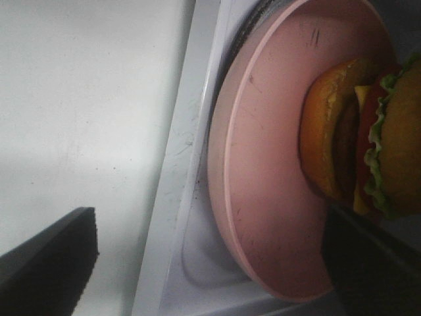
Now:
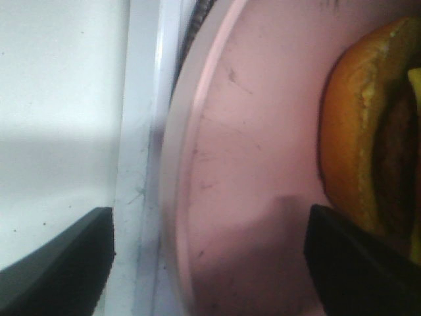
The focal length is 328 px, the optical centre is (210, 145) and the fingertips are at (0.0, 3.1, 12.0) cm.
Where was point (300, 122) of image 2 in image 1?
[288, 115]
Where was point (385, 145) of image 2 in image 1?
[340, 132]
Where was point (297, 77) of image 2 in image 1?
[288, 85]
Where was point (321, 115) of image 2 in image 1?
[302, 114]
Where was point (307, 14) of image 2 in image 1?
[298, 49]
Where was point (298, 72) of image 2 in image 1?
[289, 82]
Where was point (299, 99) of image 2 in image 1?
[288, 99]
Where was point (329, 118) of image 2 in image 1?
[307, 114]
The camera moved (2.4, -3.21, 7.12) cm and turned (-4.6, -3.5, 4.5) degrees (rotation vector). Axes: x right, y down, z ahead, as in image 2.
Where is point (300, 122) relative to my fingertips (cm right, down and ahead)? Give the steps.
Match in image 1: (288, 115)
Lens distortion: small
With the camera's turn undone = (288, 115) rotated by (4.6, 3.5, -4.5) degrees = (307, 80)
Shift in y = 80 - 122 = -42 px
Pixels from centre = 80 - 145 = -65 px
Depth = (focal length * move down - pixels from centre * move ahead) / shift = (328 * (-3.21) - (-65) * 7.12) / (-42) = (-1052.88 - (-462.8)) / (-42) = -590.08 / (-42) = 14.0 cm
Right of the camera = (x - centre x) * depth / focal length = (300 - 210) * 14.0 / 328 = 3.8 cm
Down from the camera = (y - centre y) * depth / focal length = (122 - 145) * 14.0 / 328 = -1.0 cm
Offset = (right, down, depth) - fingertips = (3.8, -1.0, 14.0) - (0.0, 3.1, 12.0) = (3.8, -4.1, 2.0) cm
Between the fingers? no
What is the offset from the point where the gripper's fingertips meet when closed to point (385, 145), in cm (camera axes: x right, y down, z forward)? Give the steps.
Match in image 1: (340, 132)
Lens distortion: small
With the camera's turn undone = (340, 132) rotated by (4.6, 3.5, -4.5) degrees = (362, 93)
Shift in y = 93 - 145 = -52 px
Pixels from centre = 93 - 145 = -52 px
Depth = (focal length * move down - pixels from centre * move ahead) / shift = (328 * (-3.21) - (-52) * 7.12) / (-52) = (-1052.88 - (-370.24)) / (-52) = -682.64 / (-52) = 13.1 cm
Right of the camera = (x - centre x) * depth / focal length = (385 - 210) * 13.1 / 328 = 7.0 cm
Down from the camera = (y - centre y) * depth / focal length = (145 - 145) * 13.1 / 328 = 0.0 cm
Offset = (right, down, depth) - fingertips = (7.0, 0.0, 13.1) - (0.0, 3.1, 12.0) = (7.0, -3.1, 1.1) cm
Between the fingers? no
